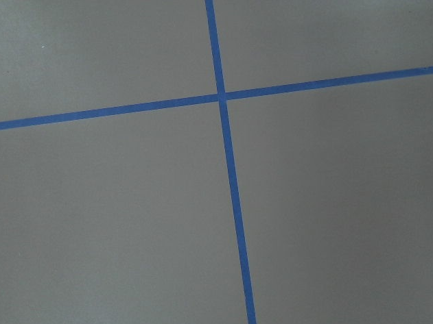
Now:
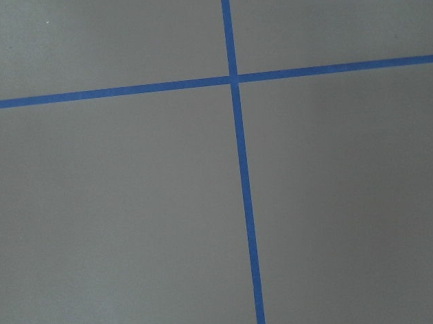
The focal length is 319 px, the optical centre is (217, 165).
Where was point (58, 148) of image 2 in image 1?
[55, 167]
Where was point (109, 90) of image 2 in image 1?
[103, 110]
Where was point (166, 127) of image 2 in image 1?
[158, 144]
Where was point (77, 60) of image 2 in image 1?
[72, 82]
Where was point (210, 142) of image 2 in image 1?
[200, 158]
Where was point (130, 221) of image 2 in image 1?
[125, 236]
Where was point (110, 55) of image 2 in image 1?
[103, 77]
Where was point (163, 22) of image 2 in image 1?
[153, 44]
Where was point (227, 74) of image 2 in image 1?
[215, 92]
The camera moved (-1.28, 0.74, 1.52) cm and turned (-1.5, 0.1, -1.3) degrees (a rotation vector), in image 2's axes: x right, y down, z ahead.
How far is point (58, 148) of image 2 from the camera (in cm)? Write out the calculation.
In image 1: (55, 167)
Lens distortion: small
Corrected for the turn = (55, 167) rotated by (1.5, -0.1, 1.3) degrees = (54, 155)
Shift in y = 155 - 148 = 7 px, too small to triangulate
Depth by eye ≈ 38.9 cm
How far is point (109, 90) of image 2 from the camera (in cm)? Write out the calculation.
In image 1: (103, 110)
Lens distortion: small
Corrected for the turn = (103, 110) rotated by (1.5, -0.1, 1.3) degrees = (103, 99)
Shift in y = 99 - 90 = 9 px, too small to triangulate
Depth by eye ≈ 38.9 cm
